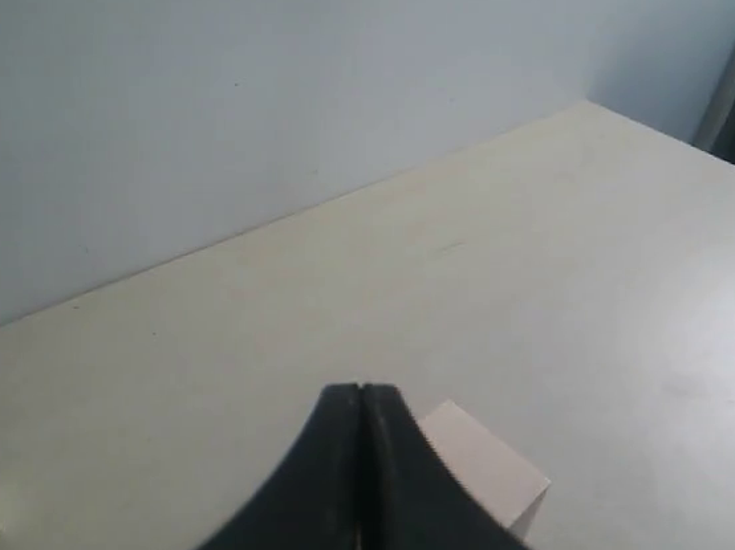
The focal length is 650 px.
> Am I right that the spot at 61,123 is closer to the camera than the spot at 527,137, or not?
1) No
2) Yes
2
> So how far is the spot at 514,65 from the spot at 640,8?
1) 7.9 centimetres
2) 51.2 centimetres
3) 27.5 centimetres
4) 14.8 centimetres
3
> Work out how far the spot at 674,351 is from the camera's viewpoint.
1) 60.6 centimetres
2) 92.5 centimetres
1
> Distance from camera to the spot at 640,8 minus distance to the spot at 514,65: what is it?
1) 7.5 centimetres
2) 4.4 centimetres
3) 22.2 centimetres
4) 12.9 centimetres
4
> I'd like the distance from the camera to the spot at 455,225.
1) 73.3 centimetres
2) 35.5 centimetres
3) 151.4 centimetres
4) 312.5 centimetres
1
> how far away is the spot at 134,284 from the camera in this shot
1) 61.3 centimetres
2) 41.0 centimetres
1
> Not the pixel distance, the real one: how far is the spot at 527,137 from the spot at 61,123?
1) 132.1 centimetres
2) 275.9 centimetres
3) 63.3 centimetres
3
